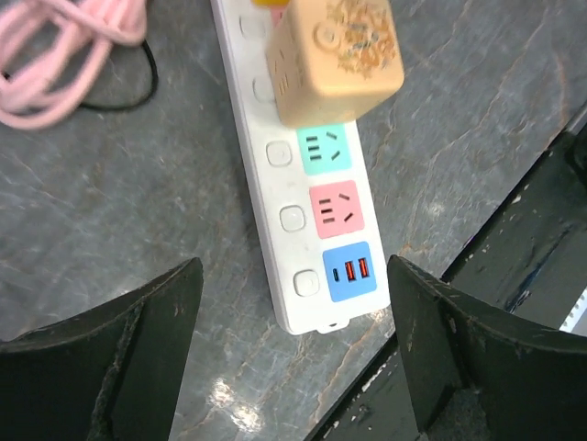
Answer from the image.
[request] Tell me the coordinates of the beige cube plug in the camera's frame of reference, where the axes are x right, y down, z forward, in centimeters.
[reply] (1.8, -8.1, 17.7)
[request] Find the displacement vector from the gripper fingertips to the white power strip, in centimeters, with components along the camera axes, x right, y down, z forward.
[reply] (-0.3, -2.0, 7.8)
